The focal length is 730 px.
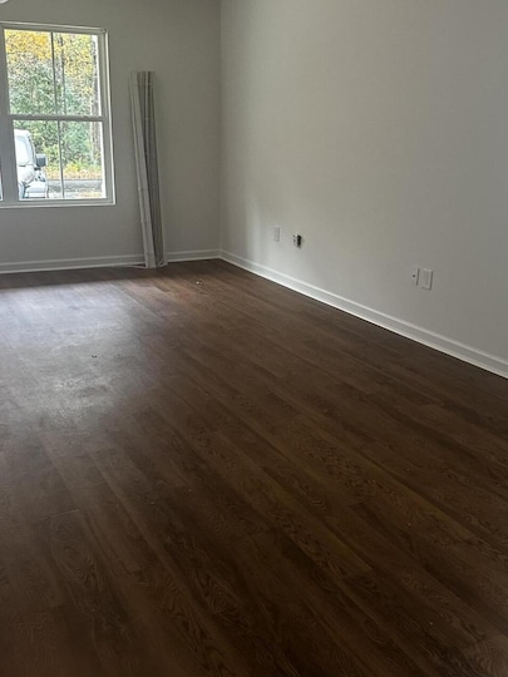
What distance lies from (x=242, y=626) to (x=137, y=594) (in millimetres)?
361

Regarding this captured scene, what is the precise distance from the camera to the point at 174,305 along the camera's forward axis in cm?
579

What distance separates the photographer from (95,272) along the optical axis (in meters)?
6.93

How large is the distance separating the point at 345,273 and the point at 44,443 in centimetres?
306

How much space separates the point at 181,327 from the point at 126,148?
2687 mm

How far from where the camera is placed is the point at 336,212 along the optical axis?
18.7 ft

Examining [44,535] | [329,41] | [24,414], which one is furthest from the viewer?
[329,41]

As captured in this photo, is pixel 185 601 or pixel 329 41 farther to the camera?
pixel 329 41

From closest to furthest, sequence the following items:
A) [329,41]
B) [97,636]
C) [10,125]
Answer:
1. [97,636]
2. [329,41]
3. [10,125]

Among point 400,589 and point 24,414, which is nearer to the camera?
point 400,589

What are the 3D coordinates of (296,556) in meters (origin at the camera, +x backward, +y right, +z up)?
(-2.50, 0.15, -0.75)

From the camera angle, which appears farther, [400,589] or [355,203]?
[355,203]

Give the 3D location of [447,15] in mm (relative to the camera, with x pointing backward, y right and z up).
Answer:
(-4369, 1176, 1966)

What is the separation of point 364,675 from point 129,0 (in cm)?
636

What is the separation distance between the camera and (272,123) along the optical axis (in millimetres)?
6441

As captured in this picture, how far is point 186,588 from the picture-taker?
7.62ft

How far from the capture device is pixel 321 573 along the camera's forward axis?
7.89 ft

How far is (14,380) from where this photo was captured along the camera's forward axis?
4.09 m

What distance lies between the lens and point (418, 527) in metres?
2.69

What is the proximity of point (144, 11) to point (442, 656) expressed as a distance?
6.35m

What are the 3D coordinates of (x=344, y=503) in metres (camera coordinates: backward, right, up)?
(-2.85, 0.36, -0.65)

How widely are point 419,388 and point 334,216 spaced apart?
208cm

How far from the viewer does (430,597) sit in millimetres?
2289
